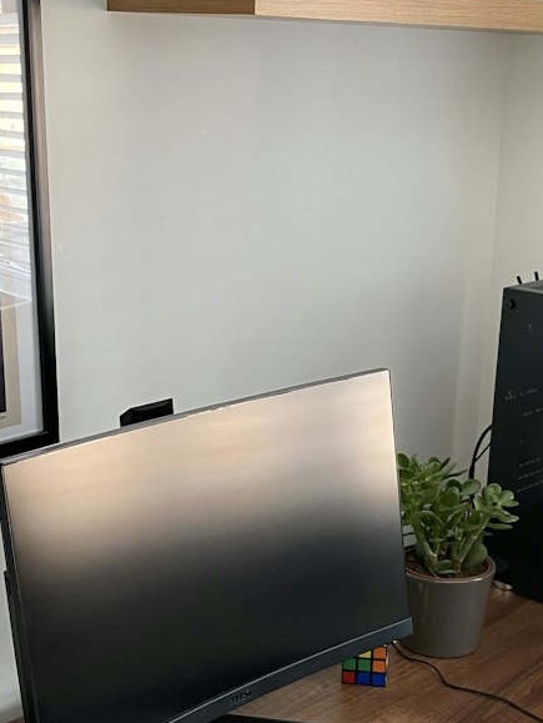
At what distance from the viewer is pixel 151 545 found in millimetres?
1282

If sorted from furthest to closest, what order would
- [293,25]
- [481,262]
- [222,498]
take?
[481,262] → [293,25] → [222,498]

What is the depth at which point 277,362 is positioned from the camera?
1.80 metres

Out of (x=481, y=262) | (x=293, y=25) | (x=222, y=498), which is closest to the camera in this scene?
(x=222, y=498)

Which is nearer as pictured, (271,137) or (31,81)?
(31,81)

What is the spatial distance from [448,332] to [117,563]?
1.02 meters

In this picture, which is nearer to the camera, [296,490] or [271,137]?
[296,490]

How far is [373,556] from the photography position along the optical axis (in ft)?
5.01

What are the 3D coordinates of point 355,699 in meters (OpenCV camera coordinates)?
(0.11, 0.45, 1.58)

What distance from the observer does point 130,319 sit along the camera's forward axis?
158 cm

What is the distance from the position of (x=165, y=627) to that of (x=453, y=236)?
1016mm

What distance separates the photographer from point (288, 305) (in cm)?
179

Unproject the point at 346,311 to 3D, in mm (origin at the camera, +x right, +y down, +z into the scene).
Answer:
(116, -75, 1892)

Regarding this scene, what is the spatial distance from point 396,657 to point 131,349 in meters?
0.58

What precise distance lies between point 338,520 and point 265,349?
0.37 meters

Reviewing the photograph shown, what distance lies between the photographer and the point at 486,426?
2215mm

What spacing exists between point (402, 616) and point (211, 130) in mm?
687

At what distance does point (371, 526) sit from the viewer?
1.52 m

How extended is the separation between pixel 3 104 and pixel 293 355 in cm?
62

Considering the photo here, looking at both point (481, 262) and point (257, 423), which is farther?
point (481, 262)

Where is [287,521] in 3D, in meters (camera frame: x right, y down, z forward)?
(0.02, 0.19, 1.43)

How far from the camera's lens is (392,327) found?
78.2 inches

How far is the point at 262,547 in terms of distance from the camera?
1.40m
